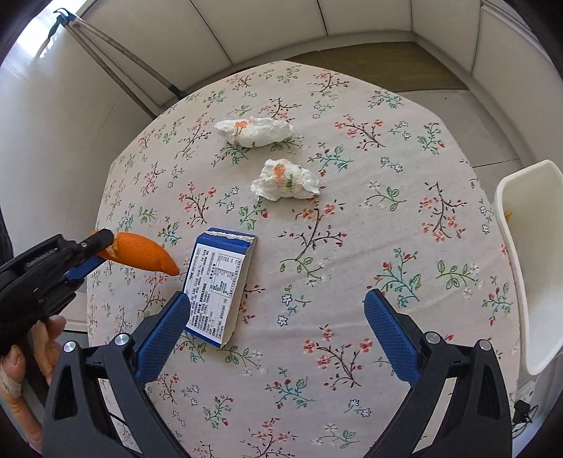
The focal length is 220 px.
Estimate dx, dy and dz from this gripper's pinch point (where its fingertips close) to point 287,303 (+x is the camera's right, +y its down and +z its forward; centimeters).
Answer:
(0.7, 2.0, 4.1)

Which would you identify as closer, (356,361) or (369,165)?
(356,361)

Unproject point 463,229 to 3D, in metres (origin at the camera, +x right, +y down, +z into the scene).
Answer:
(0.160, -0.003, 0.135)

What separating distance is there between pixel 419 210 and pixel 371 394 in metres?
0.157

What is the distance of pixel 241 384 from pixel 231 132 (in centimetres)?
24.7

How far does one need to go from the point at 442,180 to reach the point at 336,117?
13.2cm

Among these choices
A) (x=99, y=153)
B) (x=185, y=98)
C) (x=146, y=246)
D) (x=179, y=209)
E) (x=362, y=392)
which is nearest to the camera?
(x=362, y=392)

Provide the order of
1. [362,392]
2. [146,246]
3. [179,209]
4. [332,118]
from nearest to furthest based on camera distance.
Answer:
[362,392], [146,246], [332,118], [179,209]

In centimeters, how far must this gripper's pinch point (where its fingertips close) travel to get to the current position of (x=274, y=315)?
5.2

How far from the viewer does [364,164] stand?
0.185 metres

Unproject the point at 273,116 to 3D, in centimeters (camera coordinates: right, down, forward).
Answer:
(-0.5, -14.2, 23.8)

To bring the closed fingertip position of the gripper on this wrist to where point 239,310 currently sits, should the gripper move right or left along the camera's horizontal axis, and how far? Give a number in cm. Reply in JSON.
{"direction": "left", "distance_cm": 3.5}

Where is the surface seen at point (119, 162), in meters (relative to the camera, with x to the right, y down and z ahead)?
(-0.336, -0.148, 0.353)

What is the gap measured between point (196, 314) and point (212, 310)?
0.71 inches

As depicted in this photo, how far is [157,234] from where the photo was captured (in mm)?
244

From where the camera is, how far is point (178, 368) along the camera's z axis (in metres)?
0.183

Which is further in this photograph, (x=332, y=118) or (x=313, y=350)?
(x=332, y=118)

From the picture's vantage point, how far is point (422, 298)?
13.5 cm

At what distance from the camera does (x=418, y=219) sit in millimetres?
154

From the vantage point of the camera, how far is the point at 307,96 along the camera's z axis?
236 millimetres

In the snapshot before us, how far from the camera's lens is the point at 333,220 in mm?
179

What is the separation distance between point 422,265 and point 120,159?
1.730ft

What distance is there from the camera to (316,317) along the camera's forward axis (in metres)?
0.159

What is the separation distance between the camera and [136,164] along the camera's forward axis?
309 millimetres

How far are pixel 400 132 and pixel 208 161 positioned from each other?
0.725ft

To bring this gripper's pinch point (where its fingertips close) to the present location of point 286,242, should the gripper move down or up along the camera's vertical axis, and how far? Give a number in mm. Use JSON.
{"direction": "up", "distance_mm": 28}

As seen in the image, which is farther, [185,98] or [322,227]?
[185,98]
